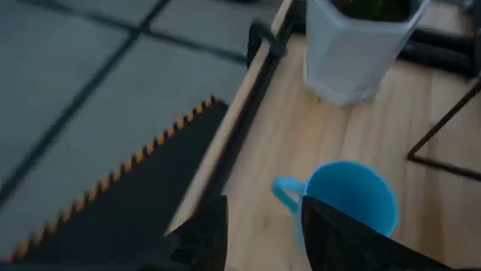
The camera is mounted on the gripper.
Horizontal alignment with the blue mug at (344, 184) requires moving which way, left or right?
right
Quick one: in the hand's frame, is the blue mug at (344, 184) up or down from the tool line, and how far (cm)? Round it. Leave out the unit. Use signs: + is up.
-7
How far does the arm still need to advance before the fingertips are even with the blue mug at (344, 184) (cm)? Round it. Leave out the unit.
17
